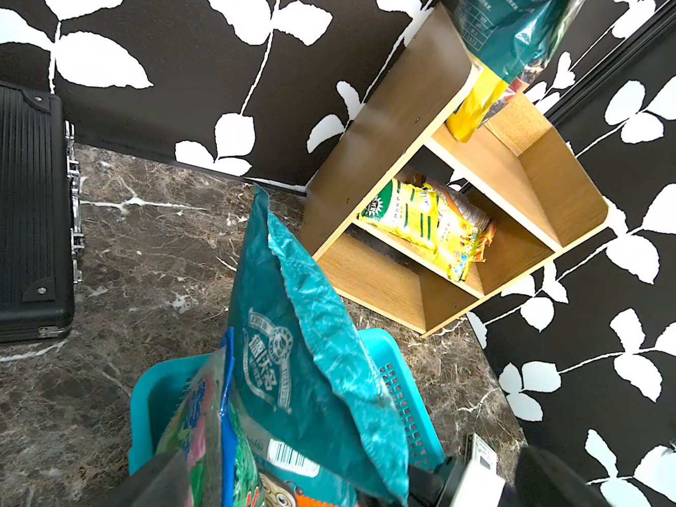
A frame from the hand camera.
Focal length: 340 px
The teal bag at pixel 309,387 is located 9.3 centimetres from the end effector's fingertips.
